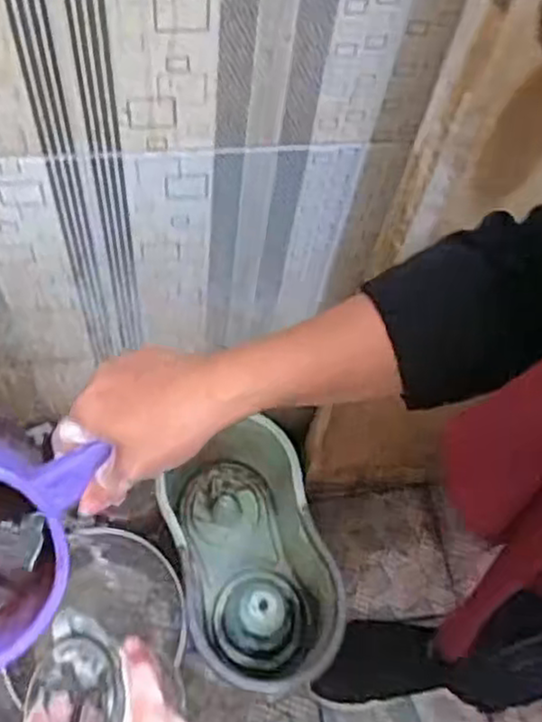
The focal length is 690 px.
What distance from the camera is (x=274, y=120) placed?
56.0cm

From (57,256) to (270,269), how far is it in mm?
234

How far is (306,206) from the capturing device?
67.8cm

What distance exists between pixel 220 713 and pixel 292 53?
0.963 meters

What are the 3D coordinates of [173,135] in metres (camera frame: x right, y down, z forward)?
(-0.083, -0.191, 0.560)

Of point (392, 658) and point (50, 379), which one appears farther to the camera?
point (392, 658)

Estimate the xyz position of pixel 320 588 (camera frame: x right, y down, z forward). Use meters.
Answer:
(0.075, 0.347, 1.175)

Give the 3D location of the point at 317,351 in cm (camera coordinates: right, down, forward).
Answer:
(2.6, -0.7, 39.2)

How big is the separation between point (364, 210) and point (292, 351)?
1.182 feet

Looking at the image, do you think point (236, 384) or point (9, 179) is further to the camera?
point (9, 179)

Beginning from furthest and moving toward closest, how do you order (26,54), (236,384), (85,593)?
1. (85,593)
2. (26,54)
3. (236,384)

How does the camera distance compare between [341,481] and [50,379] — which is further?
[341,481]

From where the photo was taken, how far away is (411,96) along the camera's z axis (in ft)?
1.826

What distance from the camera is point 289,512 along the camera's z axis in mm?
1230

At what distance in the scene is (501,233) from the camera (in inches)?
16.23

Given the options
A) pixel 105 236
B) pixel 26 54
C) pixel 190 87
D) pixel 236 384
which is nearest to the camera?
pixel 236 384

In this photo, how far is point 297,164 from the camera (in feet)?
2.018

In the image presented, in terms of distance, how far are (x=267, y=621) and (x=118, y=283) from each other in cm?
55.9

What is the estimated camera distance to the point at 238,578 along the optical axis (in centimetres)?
119.0

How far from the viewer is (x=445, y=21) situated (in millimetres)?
489

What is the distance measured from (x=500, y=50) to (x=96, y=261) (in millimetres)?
457

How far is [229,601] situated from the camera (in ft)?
3.846

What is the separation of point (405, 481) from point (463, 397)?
83.0cm
